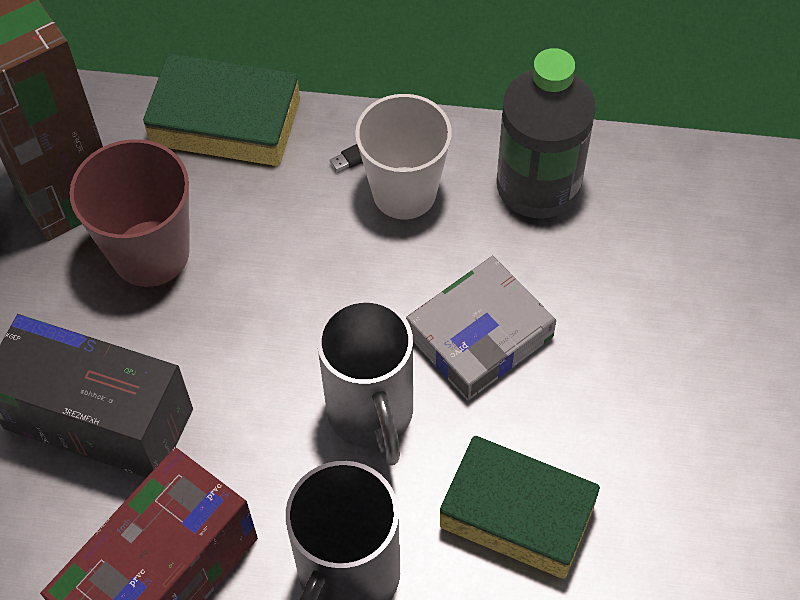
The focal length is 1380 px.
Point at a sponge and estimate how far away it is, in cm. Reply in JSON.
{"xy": [223, 109], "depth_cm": 113.4}
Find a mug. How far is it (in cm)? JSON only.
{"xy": [367, 354], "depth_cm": 102.7}
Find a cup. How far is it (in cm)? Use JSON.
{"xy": [403, 145], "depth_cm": 112.0}
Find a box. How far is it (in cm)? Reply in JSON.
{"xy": [90, 396], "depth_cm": 96.2}
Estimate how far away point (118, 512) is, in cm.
91.9
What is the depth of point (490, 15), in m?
2.405
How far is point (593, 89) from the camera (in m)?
2.322
